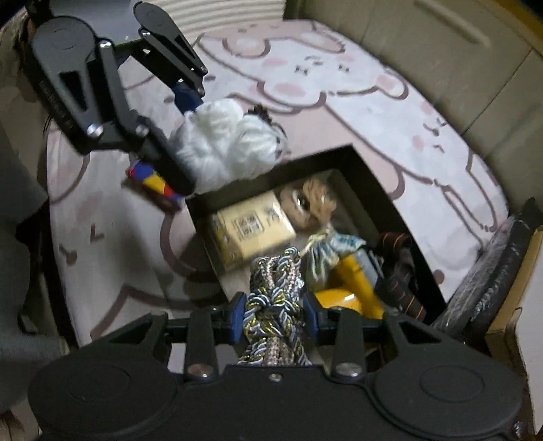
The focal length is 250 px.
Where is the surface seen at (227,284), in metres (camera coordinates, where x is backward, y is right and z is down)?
(-0.237, -0.048, 0.048)

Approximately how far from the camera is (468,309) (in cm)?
20.8

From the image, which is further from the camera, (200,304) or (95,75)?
(200,304)

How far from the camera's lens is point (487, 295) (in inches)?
8.02

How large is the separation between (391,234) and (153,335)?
0.20 meters

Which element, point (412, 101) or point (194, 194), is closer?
point (194, 194)

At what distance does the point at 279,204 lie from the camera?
0.25m

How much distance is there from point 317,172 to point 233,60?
323mm

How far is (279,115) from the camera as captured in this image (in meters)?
0.34

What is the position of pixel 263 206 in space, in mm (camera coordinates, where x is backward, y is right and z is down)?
(-247, -14, -28)

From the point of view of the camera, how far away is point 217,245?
9.19 inches

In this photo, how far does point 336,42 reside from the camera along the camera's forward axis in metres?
0.48

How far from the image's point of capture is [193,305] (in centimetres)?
23.3

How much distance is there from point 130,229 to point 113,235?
23mm

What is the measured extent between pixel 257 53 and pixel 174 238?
1.344 ft

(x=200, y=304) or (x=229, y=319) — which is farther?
(x=200, y=304)

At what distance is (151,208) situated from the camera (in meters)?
0.26
